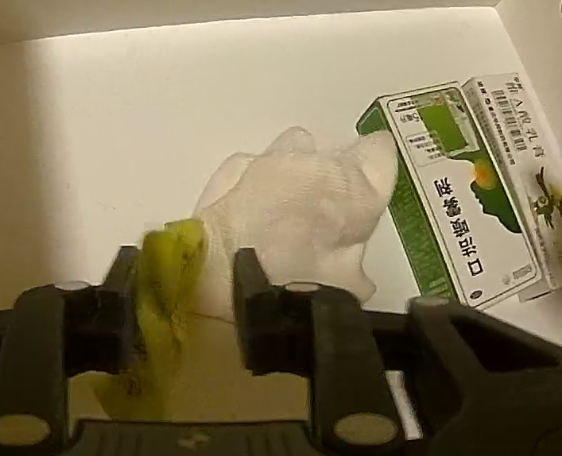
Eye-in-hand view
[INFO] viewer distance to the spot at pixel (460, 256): 273 mm.
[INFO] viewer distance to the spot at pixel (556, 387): 72 mm.
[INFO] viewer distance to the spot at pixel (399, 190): 287 mm.
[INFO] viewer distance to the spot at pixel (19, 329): 84 mm.
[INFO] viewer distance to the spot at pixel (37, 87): 263 mm.
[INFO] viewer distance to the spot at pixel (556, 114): 355 mm.
